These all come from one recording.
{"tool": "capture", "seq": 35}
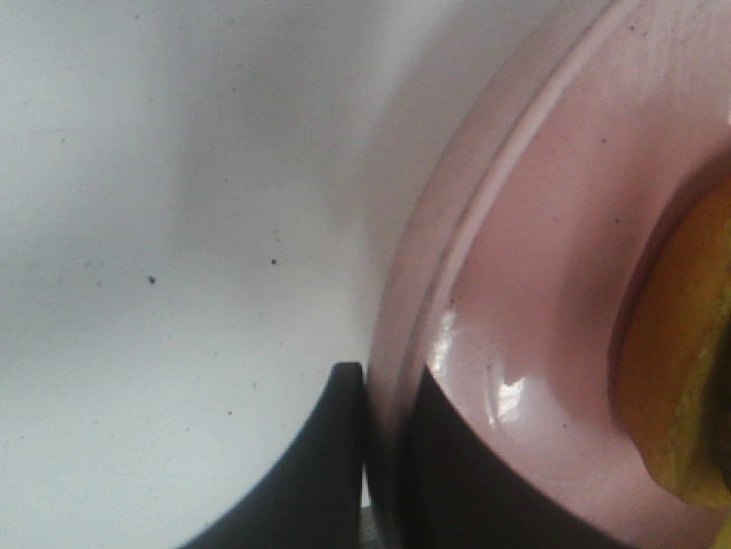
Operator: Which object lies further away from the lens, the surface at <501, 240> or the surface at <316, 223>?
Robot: The surface at <316, 223>.
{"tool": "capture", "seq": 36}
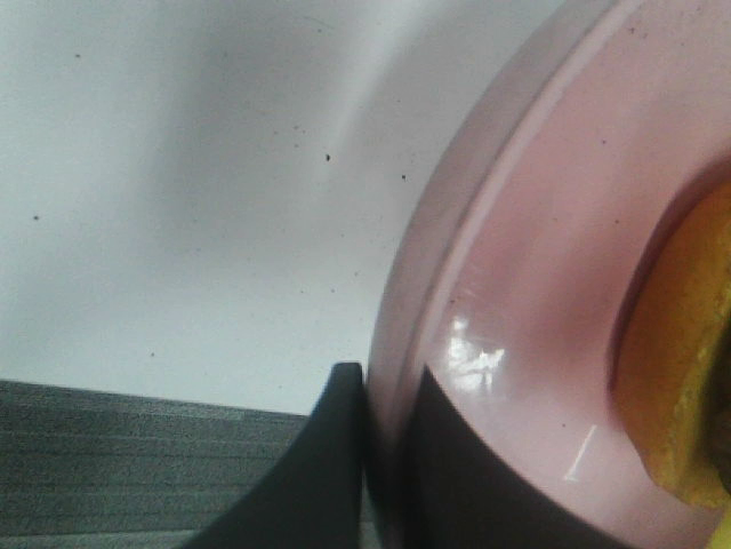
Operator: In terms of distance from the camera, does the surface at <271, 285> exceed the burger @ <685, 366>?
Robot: Yes.
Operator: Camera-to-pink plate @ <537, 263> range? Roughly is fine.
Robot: 13 centimeters.
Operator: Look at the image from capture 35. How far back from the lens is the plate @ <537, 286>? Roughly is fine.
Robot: 13 centimeters.
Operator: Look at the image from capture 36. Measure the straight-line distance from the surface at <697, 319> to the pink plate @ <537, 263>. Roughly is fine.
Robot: 4 centimeters.
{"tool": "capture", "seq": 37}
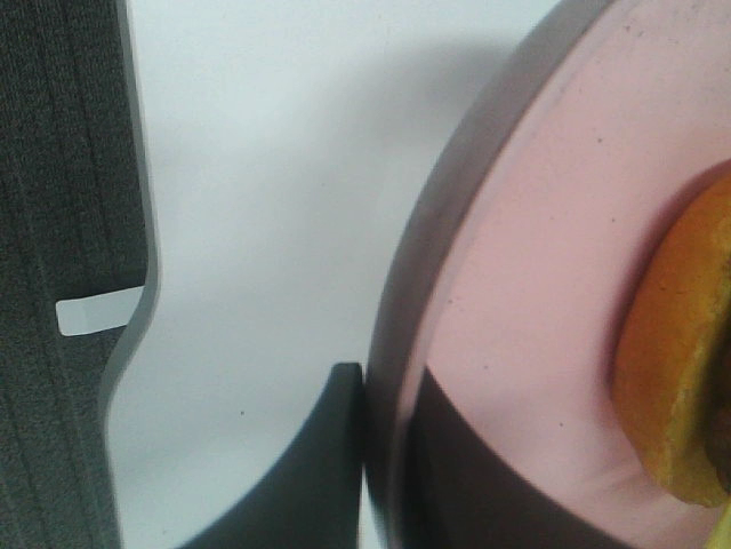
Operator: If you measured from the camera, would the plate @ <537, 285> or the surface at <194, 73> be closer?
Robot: The plate @ <537, 285>.
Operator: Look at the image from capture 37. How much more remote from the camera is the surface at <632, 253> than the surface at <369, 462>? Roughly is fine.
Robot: 4 centimeters.
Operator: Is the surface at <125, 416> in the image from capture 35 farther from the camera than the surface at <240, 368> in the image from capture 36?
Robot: No.
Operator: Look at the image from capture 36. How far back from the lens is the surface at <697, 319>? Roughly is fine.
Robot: 13 centimeters.
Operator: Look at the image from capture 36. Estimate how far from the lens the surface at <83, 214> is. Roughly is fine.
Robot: 16 centimeters.
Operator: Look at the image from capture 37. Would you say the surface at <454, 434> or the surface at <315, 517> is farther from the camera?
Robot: The surface at <454, 434>.
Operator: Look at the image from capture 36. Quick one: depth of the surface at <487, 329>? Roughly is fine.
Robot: 12 centimeters.
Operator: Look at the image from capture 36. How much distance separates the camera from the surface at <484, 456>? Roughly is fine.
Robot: 8 centimeters.
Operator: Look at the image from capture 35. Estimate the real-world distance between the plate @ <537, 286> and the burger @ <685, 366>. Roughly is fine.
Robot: 4 centimeters.
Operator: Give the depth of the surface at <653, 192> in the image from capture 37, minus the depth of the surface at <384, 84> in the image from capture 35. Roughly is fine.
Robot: -2 centimeters.
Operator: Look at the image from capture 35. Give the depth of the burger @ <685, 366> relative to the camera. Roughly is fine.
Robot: 13 centimeters.
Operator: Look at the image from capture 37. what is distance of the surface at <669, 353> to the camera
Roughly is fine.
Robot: 13 centimeters.
